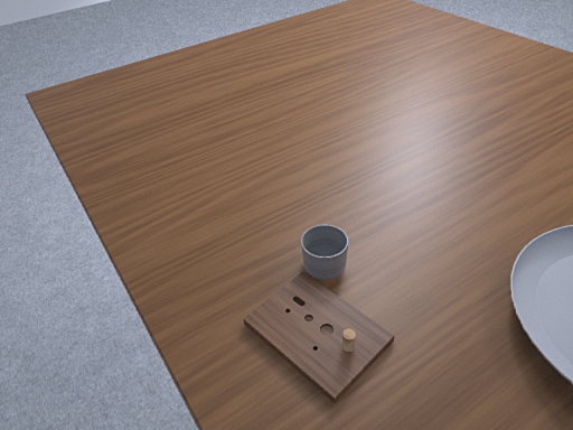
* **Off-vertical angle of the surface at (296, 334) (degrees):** 90
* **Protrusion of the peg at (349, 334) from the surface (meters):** 0.02
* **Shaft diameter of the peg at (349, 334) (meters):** 0.01
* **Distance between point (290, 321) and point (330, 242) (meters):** 0.11
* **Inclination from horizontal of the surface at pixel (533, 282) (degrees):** 18
